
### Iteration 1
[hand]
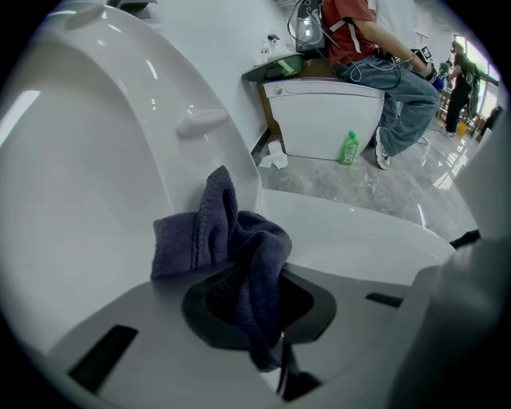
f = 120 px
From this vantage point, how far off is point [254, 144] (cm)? around 91.3cm
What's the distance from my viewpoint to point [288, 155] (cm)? around 87.0cm

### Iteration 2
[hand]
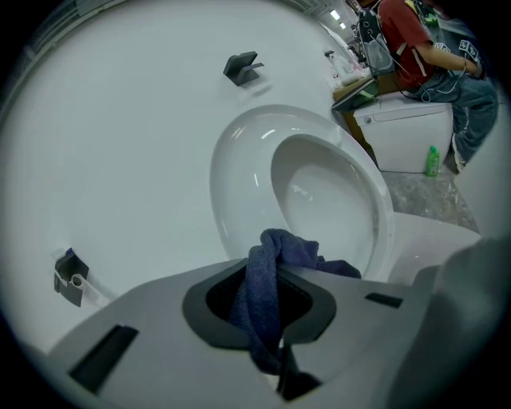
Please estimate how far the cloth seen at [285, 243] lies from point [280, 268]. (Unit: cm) around 2.3cm
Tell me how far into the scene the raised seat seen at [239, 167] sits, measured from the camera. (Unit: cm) around 14.5cm
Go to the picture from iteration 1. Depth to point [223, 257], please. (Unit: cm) around 9.7cm
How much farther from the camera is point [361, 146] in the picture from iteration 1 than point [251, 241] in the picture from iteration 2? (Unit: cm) 43.2cm
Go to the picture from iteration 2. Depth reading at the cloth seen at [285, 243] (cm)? around 10.5cm
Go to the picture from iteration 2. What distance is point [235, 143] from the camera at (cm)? around 14.5cm
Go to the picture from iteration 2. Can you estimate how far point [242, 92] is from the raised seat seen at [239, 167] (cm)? around 51.5cm
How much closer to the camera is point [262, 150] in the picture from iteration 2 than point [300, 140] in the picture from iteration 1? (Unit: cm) 57.0cm
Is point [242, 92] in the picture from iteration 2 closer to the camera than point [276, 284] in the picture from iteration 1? nope
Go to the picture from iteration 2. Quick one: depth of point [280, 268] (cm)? around 9.0cm
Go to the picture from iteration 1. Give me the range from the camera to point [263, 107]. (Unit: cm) around 93.1cm
